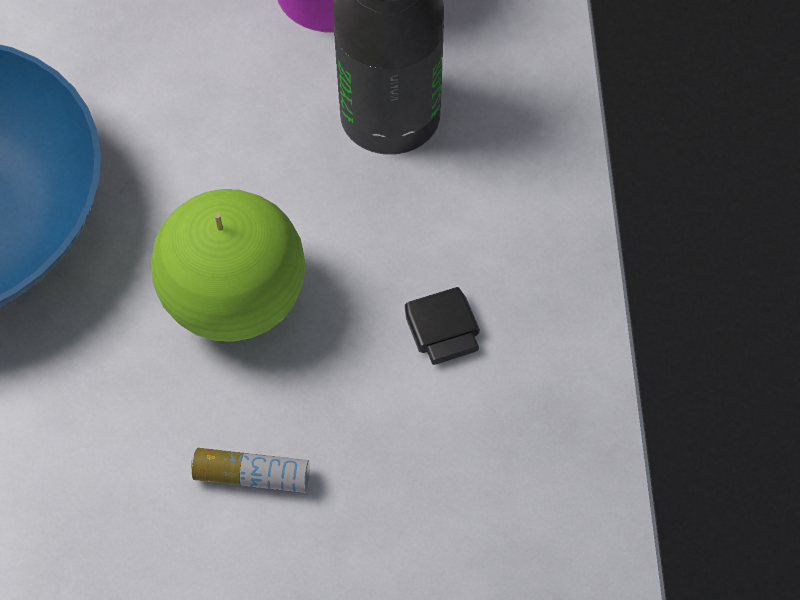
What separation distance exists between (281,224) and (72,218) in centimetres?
11.0

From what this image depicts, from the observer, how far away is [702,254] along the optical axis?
1598 mm

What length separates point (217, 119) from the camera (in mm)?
706

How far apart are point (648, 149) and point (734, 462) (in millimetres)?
409

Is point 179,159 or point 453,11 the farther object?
point 453,11

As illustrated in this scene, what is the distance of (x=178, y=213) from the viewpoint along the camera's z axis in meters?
0.612

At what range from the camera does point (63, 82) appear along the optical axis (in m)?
0.665

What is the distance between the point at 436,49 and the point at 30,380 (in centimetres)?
24.2

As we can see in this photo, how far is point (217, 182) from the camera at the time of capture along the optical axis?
0.687m

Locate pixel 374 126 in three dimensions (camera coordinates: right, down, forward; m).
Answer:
(-0.012, -0.085, 0.675)

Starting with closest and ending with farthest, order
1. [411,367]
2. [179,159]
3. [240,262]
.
[240,262] < [411,367] < [179,159]

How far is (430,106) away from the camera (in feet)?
2.215

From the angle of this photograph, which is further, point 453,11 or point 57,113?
point 453,11

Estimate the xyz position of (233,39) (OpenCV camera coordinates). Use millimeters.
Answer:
(-88, -138, 731)

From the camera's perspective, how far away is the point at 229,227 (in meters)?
0.599

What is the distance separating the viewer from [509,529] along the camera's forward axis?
0.600 m

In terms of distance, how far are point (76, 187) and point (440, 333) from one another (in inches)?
7.43
